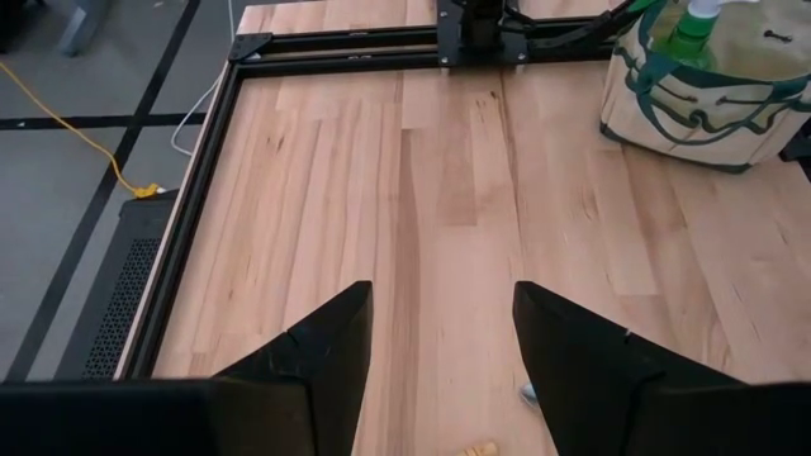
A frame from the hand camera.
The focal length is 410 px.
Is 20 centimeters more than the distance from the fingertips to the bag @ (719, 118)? No
